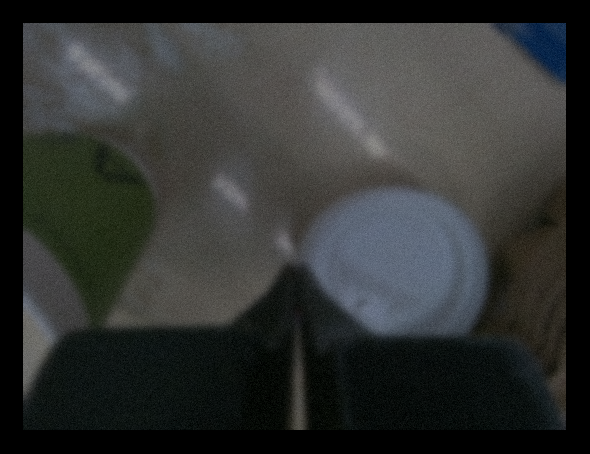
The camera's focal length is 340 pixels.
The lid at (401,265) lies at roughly 0.172 meters from the camera.
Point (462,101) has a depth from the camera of 0.161 meters.
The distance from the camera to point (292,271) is 0.133 meters.
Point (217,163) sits 0.167 meters from the camera.
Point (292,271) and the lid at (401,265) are 0.068 meters apart.
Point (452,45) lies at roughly 0.150 meters from the camera.
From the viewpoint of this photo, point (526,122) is 0.167 meters away.
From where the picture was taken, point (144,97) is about 0.152 meters away.
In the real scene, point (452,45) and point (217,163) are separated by 0.123 meters, point to point.
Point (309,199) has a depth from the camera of 0.179 meters.
